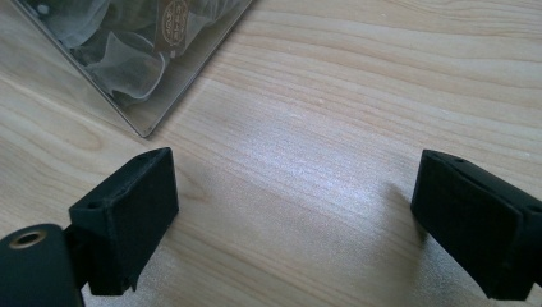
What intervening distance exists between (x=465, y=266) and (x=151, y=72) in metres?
0.114

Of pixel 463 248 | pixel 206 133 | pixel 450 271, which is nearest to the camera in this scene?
pixel 463 248

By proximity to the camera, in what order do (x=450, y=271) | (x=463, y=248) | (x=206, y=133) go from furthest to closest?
(x=206, y=133)
(x=450, y=271)
(x=463, y=248)

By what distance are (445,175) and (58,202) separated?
0.127 metres

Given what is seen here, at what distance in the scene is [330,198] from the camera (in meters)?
0.101

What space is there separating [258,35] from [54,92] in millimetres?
95

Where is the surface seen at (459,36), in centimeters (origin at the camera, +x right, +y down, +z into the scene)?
(9.3, -5.8, 13.6)

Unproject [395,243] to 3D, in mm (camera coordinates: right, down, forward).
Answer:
(42, 31, 94)

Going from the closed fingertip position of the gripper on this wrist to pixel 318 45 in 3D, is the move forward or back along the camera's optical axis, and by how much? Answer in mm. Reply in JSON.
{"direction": "forward", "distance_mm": 21}

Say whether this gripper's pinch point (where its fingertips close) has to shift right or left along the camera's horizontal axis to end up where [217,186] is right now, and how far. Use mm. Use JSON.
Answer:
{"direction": "left", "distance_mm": 28}

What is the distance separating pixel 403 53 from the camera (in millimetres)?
131

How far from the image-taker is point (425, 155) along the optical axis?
82mm

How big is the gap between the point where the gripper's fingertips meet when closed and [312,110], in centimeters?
2.6

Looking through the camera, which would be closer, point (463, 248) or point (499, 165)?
point (463, 248)

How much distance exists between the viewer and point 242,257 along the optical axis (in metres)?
0.092

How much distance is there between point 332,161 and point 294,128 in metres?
0.021

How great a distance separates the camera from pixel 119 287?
0.061m

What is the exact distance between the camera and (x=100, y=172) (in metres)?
0.105

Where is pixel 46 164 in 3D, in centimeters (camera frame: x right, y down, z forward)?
(-8.6, 0.4, 10.6)

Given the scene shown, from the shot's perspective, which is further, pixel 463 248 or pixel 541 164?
pixel 541 164

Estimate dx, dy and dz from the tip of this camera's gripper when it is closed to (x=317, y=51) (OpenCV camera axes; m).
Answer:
(0.014, -0.055, 0.020)

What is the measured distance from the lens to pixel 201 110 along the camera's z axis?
11.7cm

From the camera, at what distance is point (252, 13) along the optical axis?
5.68 inches

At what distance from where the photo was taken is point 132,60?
0.302 feet

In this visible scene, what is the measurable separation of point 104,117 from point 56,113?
0.071 ft
